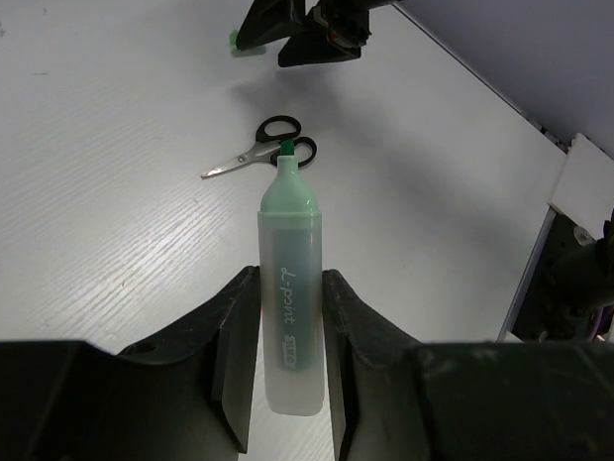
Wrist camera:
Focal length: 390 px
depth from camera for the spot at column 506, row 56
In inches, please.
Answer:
around 23.0in
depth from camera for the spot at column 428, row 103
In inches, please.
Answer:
around 19.3in
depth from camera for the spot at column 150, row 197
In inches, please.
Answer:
around 12.0in
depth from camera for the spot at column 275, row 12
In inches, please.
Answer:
around 12.7in
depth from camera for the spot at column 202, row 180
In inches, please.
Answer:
around 13.0in
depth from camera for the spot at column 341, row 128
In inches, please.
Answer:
around 16.4in
